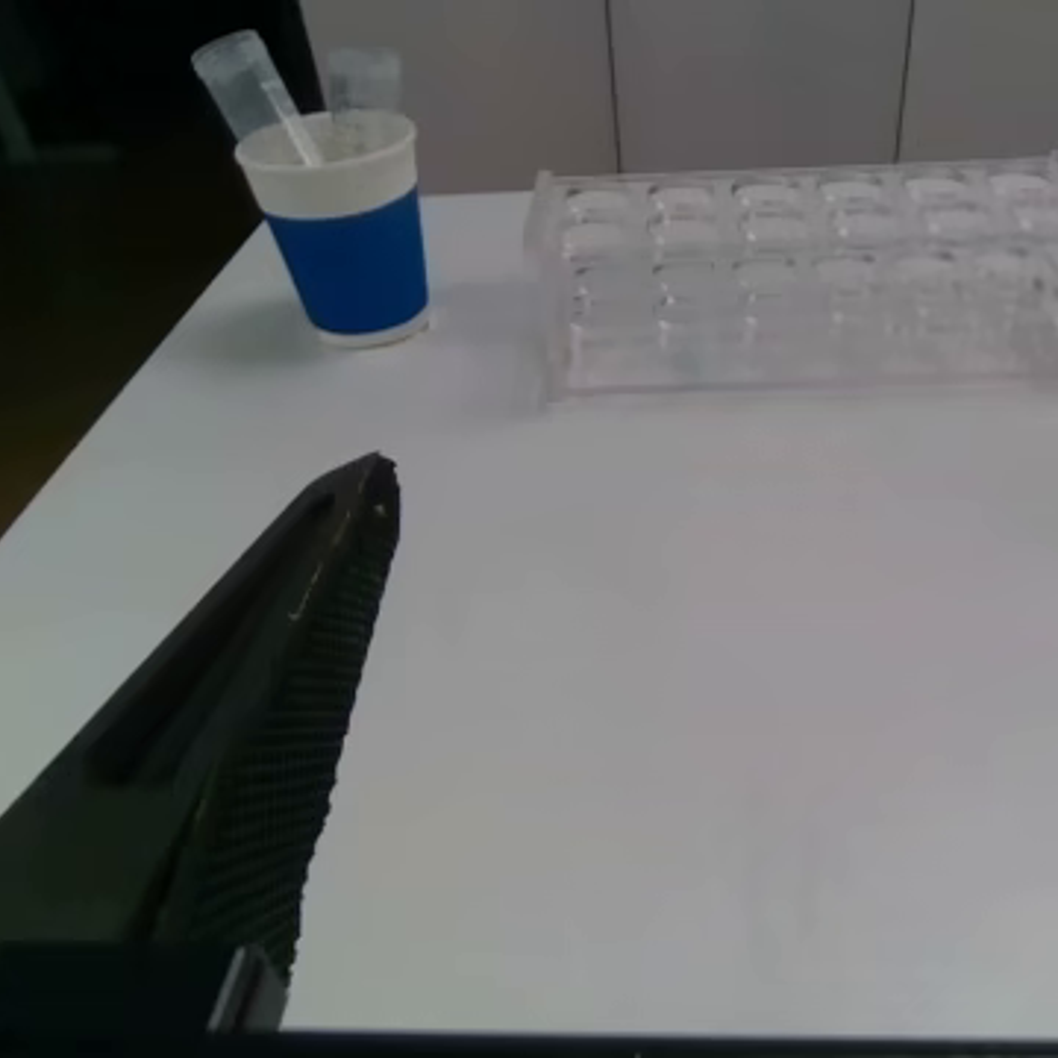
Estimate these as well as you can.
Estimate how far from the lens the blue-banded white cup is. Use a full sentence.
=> Measured from the camera, the blue-banded white cup is 40.6cm away.
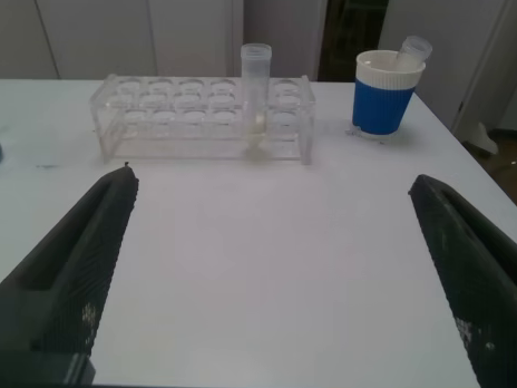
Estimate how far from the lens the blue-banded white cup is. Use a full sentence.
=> Measured from the camera, the blue-banded white cup is 40.7cm away.
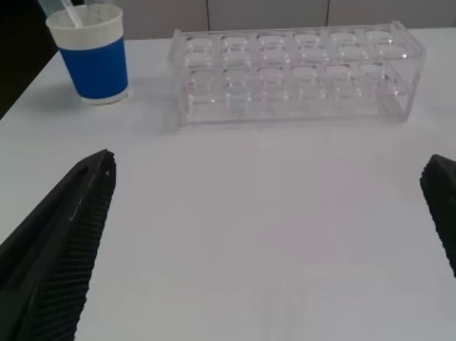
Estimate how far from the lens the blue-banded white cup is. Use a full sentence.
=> Measured from the camera, the blue-banded white cup is 40.6cm away.
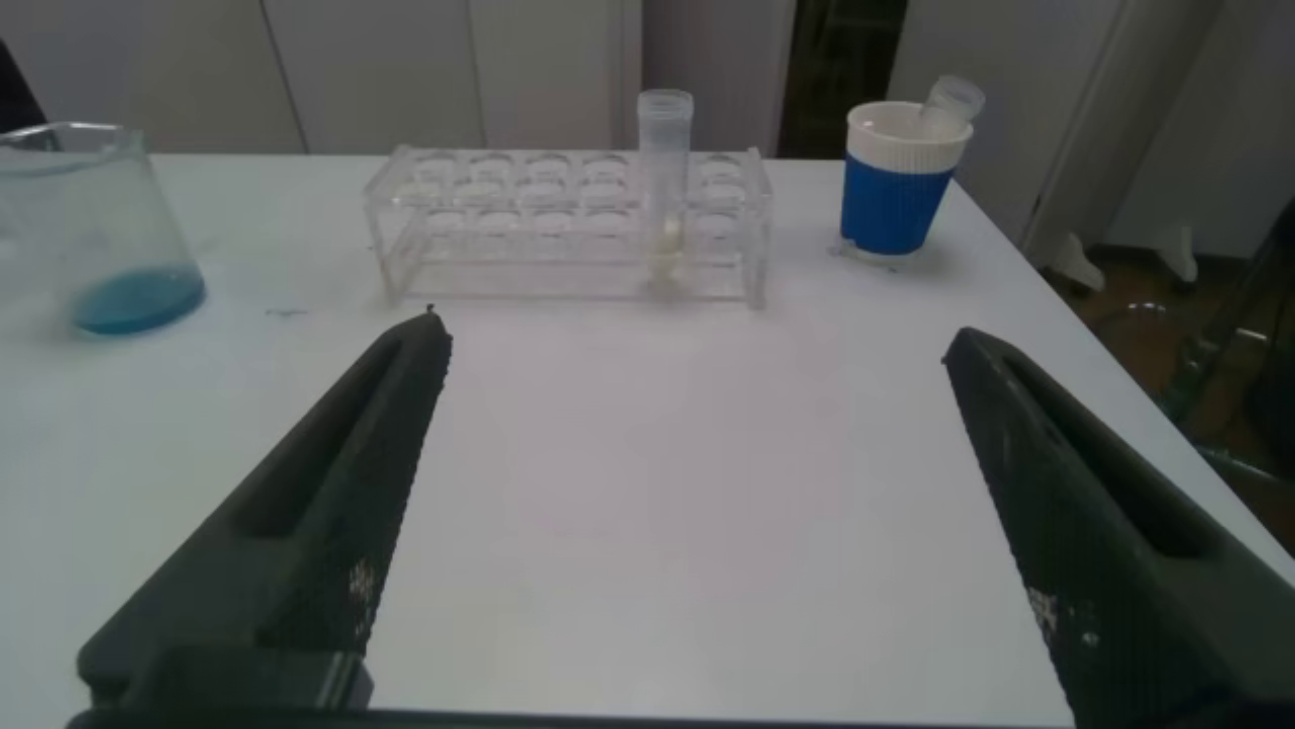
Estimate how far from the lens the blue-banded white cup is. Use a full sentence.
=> Measured from the camera, the blue-banded white cup is 40.0cm away.
